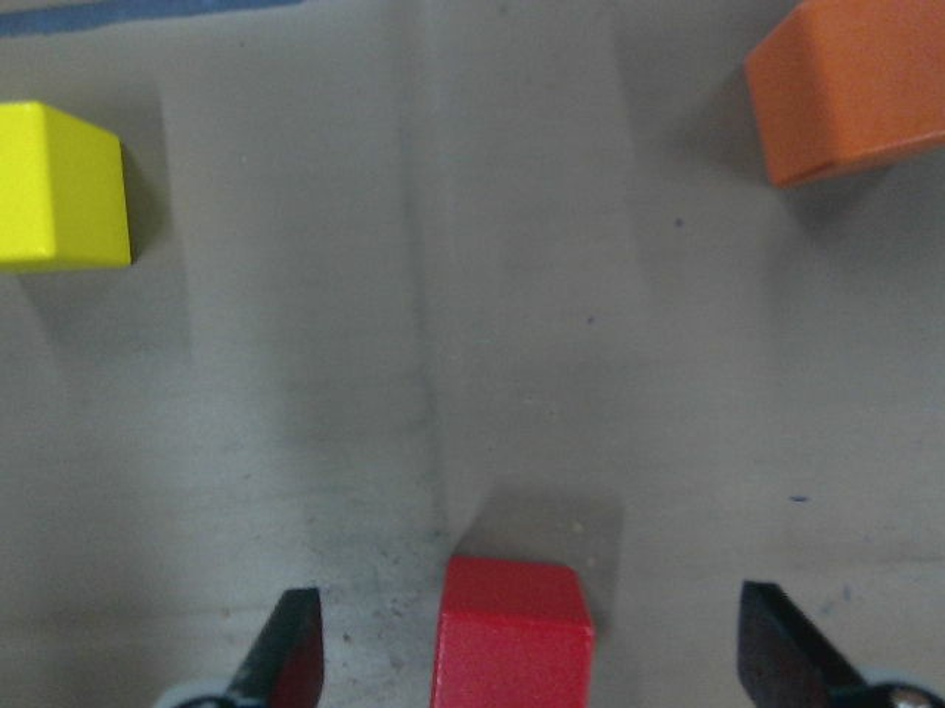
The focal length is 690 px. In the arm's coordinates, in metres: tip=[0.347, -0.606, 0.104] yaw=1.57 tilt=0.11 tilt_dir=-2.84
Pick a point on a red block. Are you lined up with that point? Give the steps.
Red block: pixel (513, 636)
Where the gripper would land: (516, 502)
Error right in the image ≈ -0.003 m
Error up in the image ≈ -0.032 m
Image right, in the arm's axes = (cos(yaw), sin(yaw)) = (cos(1.57), sin(1.57)) = (0.001, 1.000)
Image up, in the arm's axes = (-sin(yaw), cos(yaw)) = (-1.000, 0.001)
Move = error right · image right + error up · image up = -0.003 · (0.001, 1.000) + (-0.032) · (-1.000, 0.001) = (0.032, -0.003) m
Target = tip + move = (0.347, -0.606) + (0.032, -0.003) = (0.379, -0.609) m
Length of the move = √(0.032² + (-0.003)²) = 0.032 m
Lined up (within 0.02 m)? 0.032 ≥ 0.02, so no
